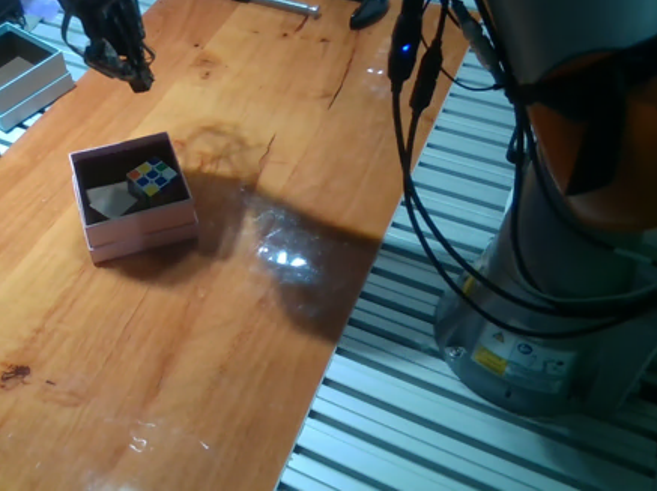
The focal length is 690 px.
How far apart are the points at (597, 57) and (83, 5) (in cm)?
48.7
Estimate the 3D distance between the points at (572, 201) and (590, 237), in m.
0.033
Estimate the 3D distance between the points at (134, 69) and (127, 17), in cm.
6.1
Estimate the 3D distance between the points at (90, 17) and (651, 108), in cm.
52.3
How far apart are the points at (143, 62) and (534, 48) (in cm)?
46.7
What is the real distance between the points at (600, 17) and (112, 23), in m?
0.484
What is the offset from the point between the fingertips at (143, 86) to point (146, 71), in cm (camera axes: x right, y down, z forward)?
0.5, -1.6, -1.2
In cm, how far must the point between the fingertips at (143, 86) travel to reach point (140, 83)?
2.1
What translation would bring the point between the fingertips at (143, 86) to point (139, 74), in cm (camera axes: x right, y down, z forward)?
-0.2, -0.8, -2.9
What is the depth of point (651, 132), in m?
0.454
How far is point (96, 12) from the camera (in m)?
0.733
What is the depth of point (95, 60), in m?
0.739
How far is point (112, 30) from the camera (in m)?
0.757
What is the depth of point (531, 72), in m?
0.487
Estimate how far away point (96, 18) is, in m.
0.732
